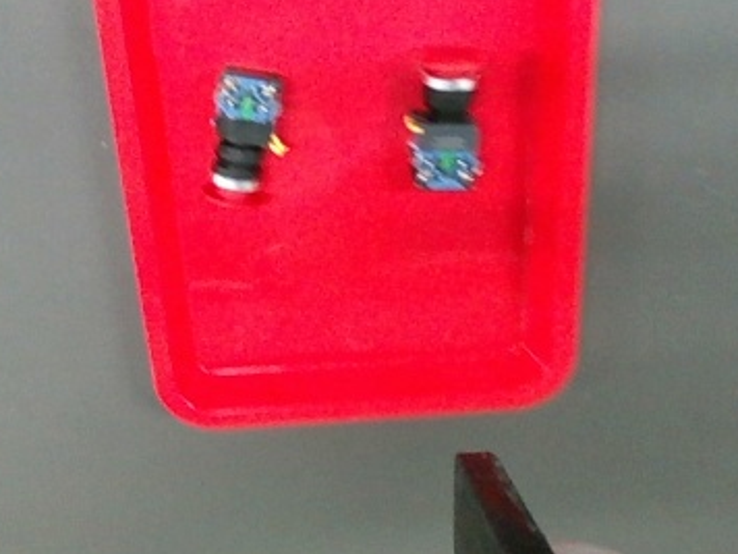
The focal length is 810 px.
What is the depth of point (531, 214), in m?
0.490
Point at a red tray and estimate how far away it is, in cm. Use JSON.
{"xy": [347, 293], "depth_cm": 51.2}
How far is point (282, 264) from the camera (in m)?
0.506
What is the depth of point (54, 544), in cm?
58.7
